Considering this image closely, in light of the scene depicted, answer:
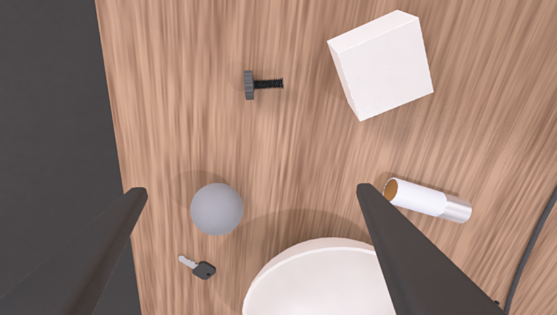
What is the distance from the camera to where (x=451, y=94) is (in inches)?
9.81

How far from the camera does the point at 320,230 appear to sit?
0.307 metres

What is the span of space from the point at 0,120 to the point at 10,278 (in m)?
0.745

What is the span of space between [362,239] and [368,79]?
16.6cm

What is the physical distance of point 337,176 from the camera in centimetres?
27.9

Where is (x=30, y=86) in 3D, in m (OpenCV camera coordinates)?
(-0.748, -0.215, 1.041)

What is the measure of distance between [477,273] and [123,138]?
0.354 m

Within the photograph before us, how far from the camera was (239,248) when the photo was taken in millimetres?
313

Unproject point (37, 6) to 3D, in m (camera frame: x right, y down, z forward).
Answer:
(-0.654, -0.410, 0.935)

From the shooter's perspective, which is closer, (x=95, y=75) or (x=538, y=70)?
(x=538, y=70)

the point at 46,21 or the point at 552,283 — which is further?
the point at 46,21

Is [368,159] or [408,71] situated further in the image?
[368,159]

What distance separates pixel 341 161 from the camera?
0.894 feet

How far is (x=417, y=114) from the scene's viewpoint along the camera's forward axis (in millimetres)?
256

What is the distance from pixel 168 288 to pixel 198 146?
161 mm

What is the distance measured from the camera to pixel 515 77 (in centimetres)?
24.6

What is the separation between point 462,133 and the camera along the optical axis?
0.873ft

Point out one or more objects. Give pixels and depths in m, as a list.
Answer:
- key [199, 268]: 0.318 m
- block [382, 63]: 0.201 m
- bowl [321, 281]: 0.335 m
- ball [217, 209]: 0.244 m
- bolt [259, 84]: 0.225 m
- battery [427, 201]: 0.272 m
